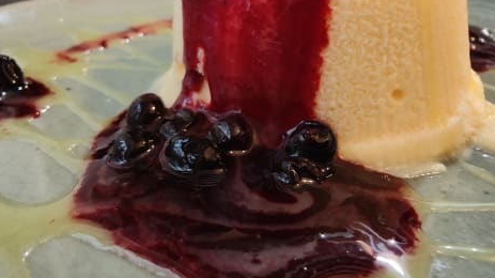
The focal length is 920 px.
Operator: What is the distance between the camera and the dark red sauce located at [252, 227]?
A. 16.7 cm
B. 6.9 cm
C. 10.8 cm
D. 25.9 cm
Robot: A
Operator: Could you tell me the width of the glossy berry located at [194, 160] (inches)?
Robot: 0.4 in
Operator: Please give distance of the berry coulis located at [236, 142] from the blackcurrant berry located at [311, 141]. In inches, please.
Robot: 0.6 in
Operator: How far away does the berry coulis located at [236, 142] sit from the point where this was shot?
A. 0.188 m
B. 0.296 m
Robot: A
